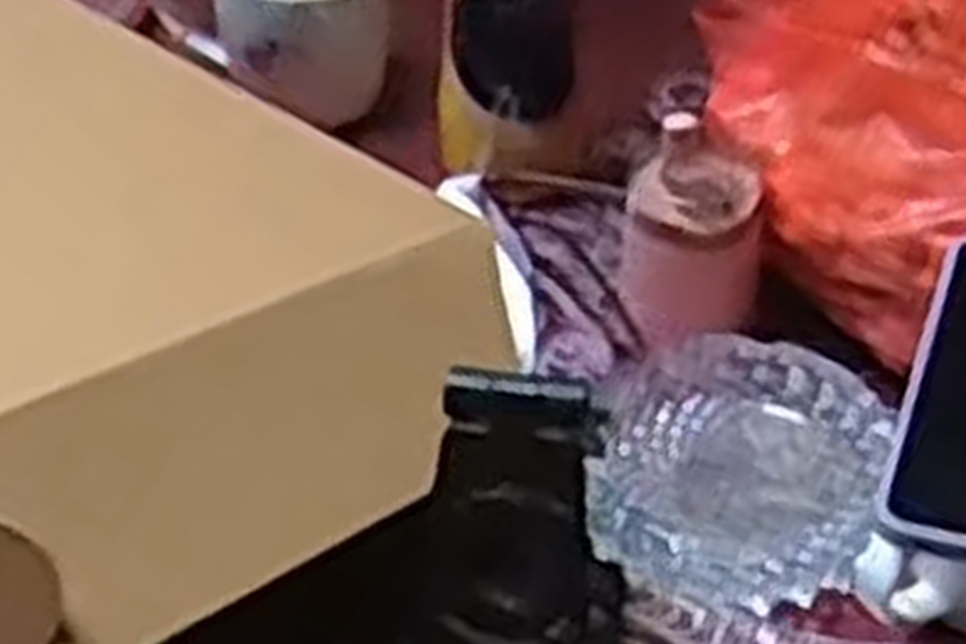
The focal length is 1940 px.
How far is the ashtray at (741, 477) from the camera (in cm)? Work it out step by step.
Endpoints: (588, 466), (887, 466)
Actual span ≈ 11.4 cm
Span in pixels = 887 - 588 = 299 px
Depth = focal length · actual span / span in pixels = 1940 · 11.4 / 299 = 74.0 cm
